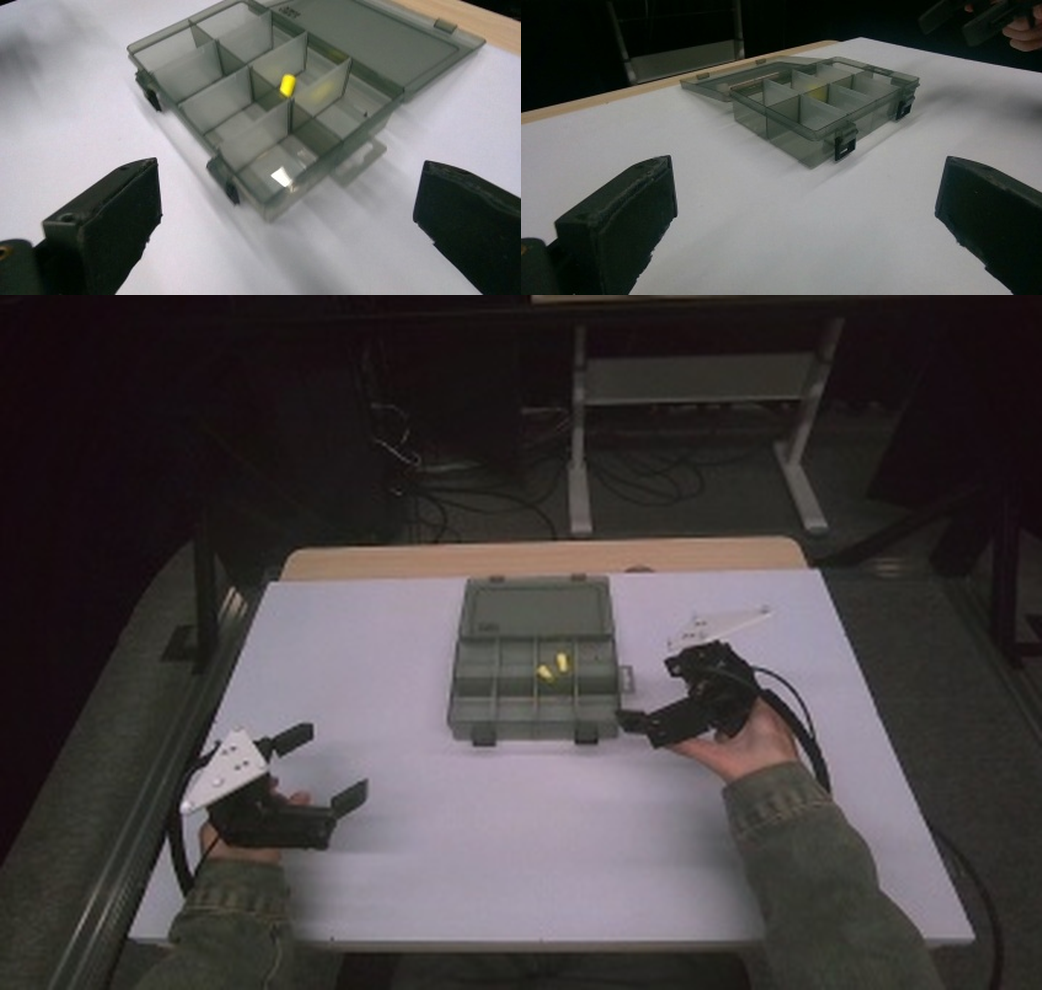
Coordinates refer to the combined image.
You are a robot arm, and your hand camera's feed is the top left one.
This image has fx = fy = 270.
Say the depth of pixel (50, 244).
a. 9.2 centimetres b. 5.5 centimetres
b
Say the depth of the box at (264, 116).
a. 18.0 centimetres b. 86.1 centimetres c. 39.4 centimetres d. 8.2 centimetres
a
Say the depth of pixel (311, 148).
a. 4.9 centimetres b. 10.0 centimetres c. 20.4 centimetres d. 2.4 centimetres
c
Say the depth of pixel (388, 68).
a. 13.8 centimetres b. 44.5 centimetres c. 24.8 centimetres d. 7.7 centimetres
c
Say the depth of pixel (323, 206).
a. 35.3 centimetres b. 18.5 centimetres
b
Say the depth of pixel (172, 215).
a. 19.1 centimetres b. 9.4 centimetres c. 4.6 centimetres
a
